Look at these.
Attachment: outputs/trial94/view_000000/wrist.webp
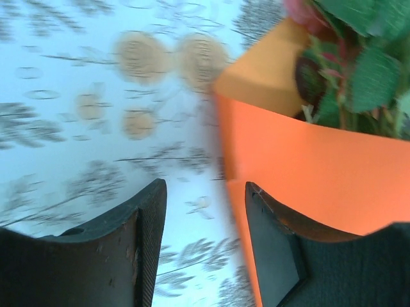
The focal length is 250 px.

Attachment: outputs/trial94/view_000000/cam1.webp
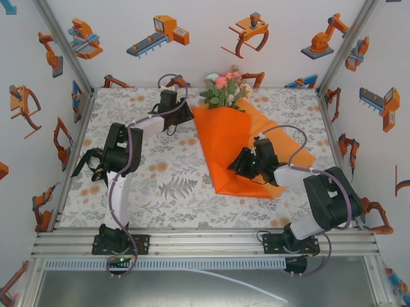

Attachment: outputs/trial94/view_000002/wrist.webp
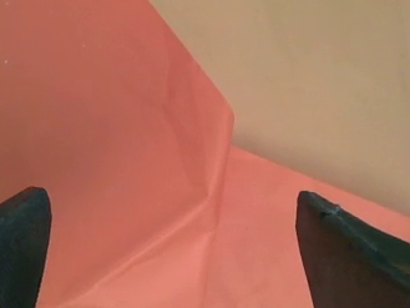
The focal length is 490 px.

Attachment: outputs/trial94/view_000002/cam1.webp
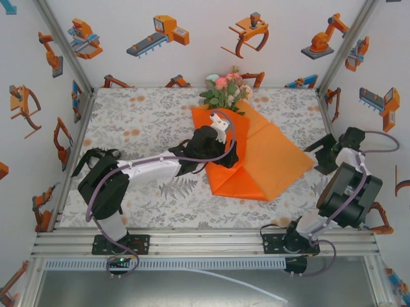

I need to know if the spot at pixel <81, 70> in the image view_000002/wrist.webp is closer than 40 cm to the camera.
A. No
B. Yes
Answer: B
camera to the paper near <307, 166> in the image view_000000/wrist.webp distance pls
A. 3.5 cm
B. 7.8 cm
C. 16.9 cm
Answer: C
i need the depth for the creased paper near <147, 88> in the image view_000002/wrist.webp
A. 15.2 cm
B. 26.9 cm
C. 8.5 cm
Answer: B
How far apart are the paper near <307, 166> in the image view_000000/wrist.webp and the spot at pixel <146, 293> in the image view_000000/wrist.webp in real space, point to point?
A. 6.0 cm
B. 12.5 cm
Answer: B
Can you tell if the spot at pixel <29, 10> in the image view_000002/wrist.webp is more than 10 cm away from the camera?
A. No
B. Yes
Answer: B
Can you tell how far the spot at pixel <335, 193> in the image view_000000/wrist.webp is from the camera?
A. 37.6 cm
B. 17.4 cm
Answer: B
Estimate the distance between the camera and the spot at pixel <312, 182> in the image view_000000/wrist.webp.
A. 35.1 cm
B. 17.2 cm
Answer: B
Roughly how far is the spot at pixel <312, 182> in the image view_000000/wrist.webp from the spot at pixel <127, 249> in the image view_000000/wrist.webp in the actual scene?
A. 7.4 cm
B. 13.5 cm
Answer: B
